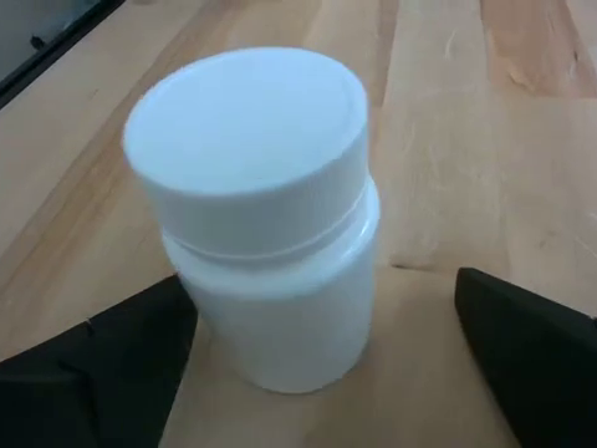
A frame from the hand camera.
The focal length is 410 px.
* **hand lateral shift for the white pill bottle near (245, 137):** Left by 0.7 inches
